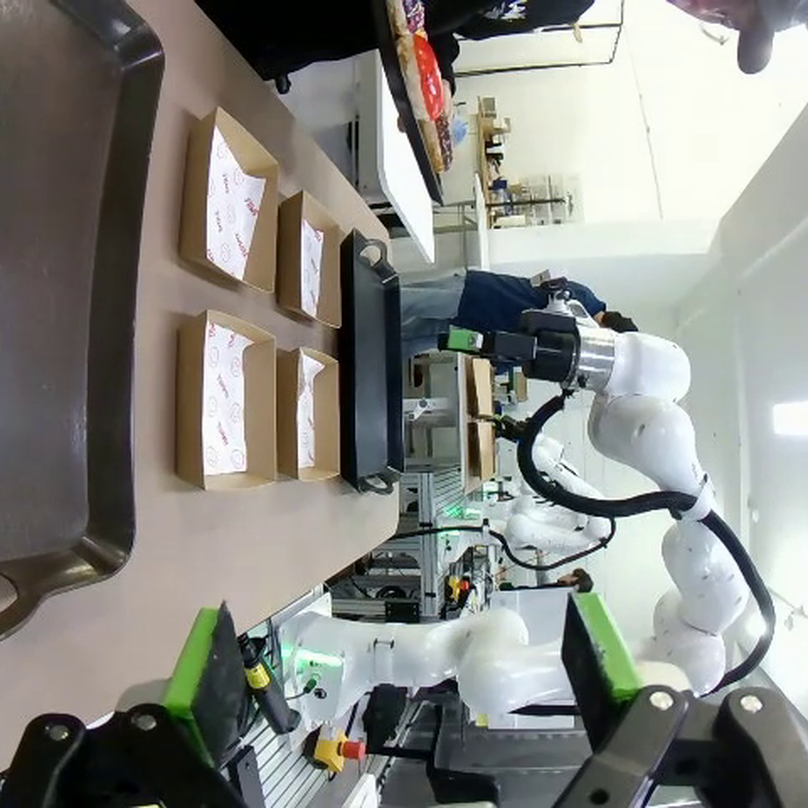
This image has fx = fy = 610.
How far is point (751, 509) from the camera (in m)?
3.625
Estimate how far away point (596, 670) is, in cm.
10.4
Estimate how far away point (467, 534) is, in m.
2.806
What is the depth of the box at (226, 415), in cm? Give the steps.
True span ≈ 15.7 cm
Endpoints: (226, 315), (226, 489)
Span in pixels = 489 − 315 = 174 px
Depth = focal length × true span / span in pixels = 610 × 15.7 / 174 = 55.0 cm
